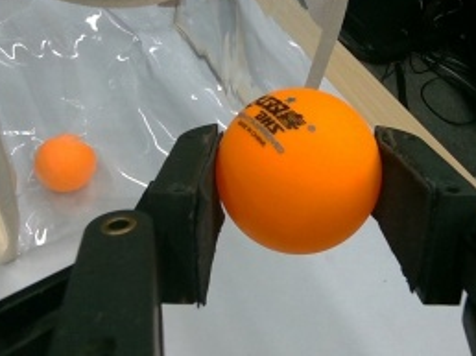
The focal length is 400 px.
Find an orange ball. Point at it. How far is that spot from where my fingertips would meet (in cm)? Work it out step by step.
Where the fingertips would meet: pixel (294, 157), depth: about 11.2 cm
Orange ball: pixel (63, 166), depth: about 26.8 cm
Ahead = object depth - fingertip depth = 26.8 - 11.2 = 15.6 cm
Right of the fingertips: about -14.3 cm
Down from the fingertips: about 1.6 cm
Distance = sqrt(ahead^2 + right^2 + down^2) = sqrt(15.6^2 + (-14.3)^2 + 1.6^2) = 21.2 cm
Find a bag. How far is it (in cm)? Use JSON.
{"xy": [113, 24], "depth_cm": 41.1}
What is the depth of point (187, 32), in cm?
44.1
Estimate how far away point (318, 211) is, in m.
0.074
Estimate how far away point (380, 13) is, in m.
1.564
